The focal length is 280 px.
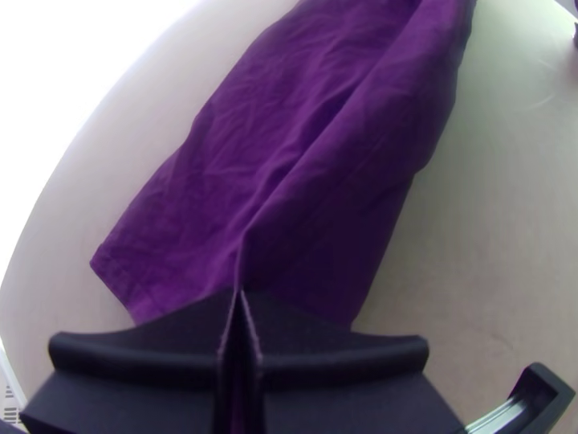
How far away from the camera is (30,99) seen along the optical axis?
1.016 ft

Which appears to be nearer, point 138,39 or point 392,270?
point 392,270

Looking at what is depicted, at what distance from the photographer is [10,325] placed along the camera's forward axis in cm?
23.3

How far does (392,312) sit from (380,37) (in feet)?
0.703

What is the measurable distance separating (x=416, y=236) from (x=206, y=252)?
0.146m

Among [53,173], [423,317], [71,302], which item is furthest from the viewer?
[53,173]

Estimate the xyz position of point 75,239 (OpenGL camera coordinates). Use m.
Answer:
(-0.237, -0.025, -0.243)

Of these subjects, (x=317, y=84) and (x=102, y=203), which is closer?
(x=317, y=84)

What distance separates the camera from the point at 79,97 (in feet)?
1.315

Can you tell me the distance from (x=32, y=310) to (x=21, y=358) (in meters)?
0.089

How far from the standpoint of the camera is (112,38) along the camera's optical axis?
0.395m

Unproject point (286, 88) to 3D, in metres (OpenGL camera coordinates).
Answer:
(0.002, 0.103, -0.209)

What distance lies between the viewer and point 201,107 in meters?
0.256

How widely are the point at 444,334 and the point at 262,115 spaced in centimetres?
20.7

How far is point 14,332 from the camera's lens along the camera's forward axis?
22.6 centimetres

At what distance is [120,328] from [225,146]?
184mm

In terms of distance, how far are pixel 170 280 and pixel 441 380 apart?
206 millimetres

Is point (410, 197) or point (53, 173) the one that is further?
point (53, 173)

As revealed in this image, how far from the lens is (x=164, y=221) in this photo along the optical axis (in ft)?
0.663

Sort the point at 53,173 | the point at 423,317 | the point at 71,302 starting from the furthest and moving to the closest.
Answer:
the point at 53,173
the point at 71,302
the point at 423,317

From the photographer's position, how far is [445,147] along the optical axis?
191 millimetres

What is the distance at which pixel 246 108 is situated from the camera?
0.214 metres

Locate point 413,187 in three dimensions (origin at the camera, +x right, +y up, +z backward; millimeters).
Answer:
(91, 21, -188)
